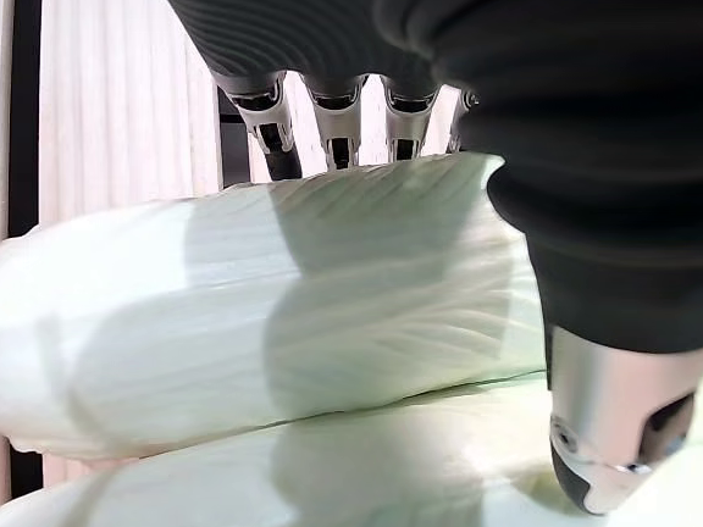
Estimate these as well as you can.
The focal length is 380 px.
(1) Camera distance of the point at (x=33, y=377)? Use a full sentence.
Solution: The point at (x=33, y=377) is at a depth of 9.3 centimeters.
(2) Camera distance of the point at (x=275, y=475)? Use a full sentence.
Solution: The point at (x=275, y=475) is at a depth of 9.6 centimeters.
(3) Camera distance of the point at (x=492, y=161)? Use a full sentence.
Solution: The point at (x=492, y=161) is at a depth of 10.9 centimeters.
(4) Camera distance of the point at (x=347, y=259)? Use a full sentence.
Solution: The point at (x=347, y=259) is at a depth of 9.6 centimeters.
